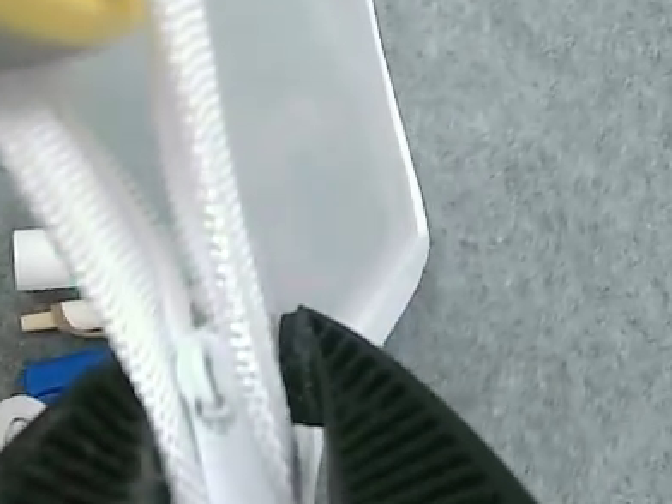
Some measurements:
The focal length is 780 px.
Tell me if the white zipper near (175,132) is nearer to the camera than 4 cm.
No
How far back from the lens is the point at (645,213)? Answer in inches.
13.4 in from the camera.
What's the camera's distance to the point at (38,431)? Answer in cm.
9.6 cm or so.
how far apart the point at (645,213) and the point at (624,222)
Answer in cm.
It comes to 1.1 cm.
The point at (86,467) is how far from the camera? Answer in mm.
Close to 94 mm.
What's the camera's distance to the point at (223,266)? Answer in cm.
Maybe 10.8 cm.
